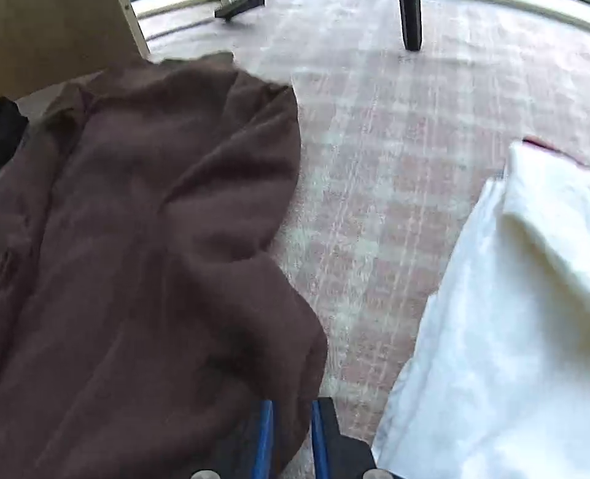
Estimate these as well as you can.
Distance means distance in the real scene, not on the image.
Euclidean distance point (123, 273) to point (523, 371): 222 millimetres
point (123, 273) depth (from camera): 219 millimetres
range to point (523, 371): 123 millimetres
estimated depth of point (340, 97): 273 millimetres
